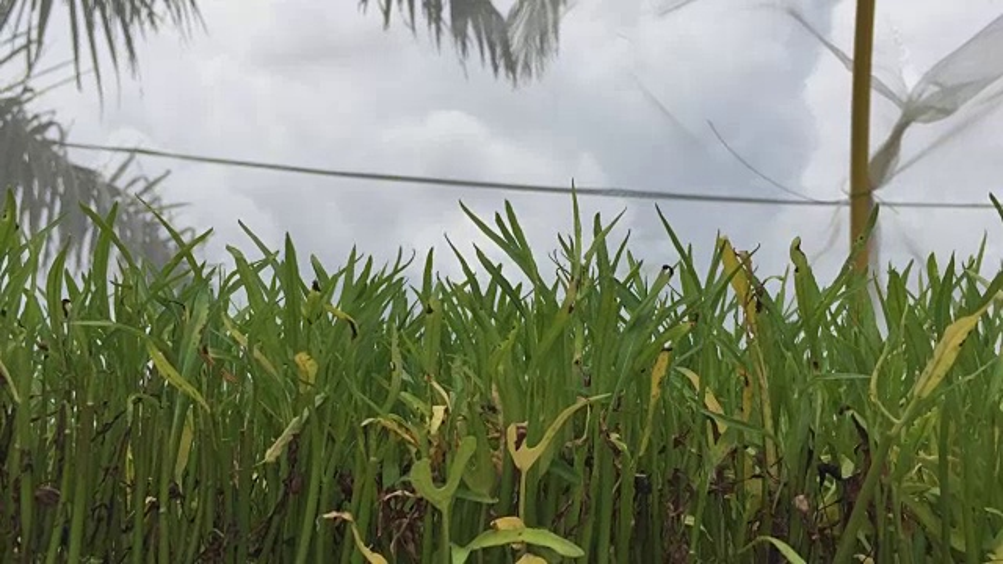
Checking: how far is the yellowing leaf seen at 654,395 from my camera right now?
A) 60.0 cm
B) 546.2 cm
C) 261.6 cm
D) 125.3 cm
D
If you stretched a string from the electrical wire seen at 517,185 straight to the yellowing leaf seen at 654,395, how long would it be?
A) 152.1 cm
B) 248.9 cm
B
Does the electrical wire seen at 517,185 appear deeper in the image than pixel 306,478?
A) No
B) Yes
B
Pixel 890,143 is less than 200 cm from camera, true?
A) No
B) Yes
A
